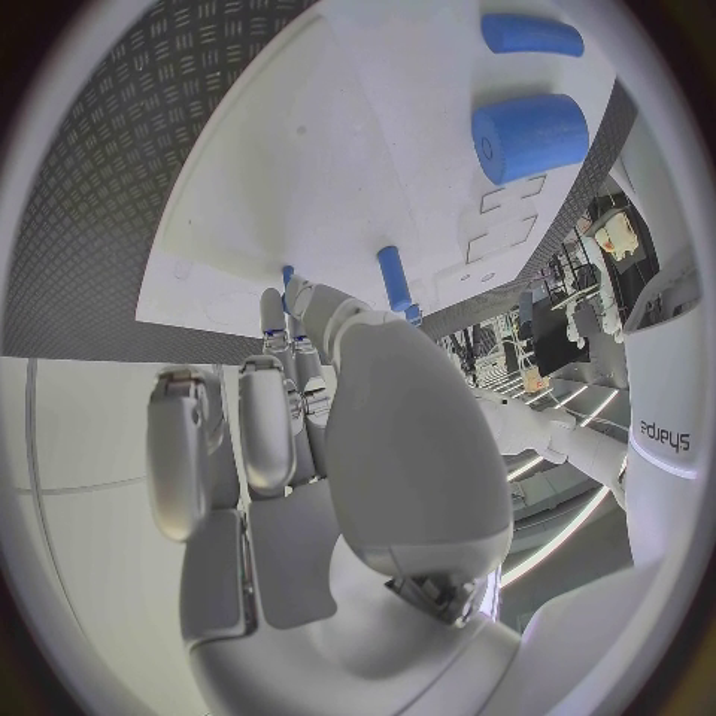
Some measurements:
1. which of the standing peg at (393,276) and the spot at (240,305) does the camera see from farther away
The spot at (240,305).
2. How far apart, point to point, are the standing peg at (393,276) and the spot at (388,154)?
0.071 m.
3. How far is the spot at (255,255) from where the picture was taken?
0.122 m.
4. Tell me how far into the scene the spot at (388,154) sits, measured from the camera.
0.081 m.
